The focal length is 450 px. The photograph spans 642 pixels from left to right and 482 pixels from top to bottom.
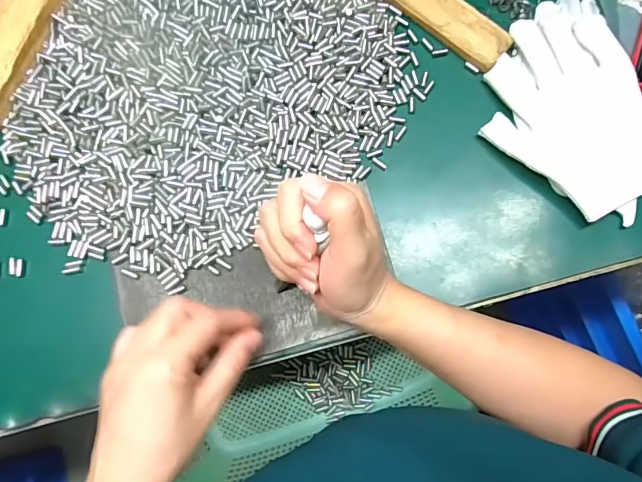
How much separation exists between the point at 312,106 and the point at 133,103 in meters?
0.145

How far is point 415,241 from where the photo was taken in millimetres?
346

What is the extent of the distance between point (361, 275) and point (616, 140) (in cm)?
23.5

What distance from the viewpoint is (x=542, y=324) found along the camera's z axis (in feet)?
2.476

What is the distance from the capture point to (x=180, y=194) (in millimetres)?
368

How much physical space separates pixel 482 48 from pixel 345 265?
8.96 inches

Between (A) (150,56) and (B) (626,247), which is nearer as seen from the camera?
(B) (626,247)

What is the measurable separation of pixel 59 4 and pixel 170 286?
0.258 metres

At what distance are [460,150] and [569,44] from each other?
12.5 cm

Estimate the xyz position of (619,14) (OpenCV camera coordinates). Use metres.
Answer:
(0.250, -0.190, 0.351)

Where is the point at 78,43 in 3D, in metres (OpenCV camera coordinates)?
(-0.195, -0.161, 0.389)

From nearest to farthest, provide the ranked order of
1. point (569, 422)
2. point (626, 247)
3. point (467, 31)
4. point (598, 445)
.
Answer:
point (598, 445) < point (569, 422) < point (626, 247) < point (467, 31)

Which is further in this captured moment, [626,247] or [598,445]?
[626,247]

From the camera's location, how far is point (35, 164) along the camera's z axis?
383 mm

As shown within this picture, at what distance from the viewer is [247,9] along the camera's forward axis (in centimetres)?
38.1

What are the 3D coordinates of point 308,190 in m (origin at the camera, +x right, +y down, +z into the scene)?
(-0.006, -0.026, 0.238)

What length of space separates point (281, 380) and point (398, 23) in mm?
358

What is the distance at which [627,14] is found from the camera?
34.9 centimetres

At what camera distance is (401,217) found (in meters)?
0.351

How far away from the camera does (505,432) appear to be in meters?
0.235

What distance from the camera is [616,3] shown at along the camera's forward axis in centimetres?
35.3

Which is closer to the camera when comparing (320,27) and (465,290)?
(465,290)

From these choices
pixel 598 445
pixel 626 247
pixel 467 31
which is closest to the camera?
pixel 598 445
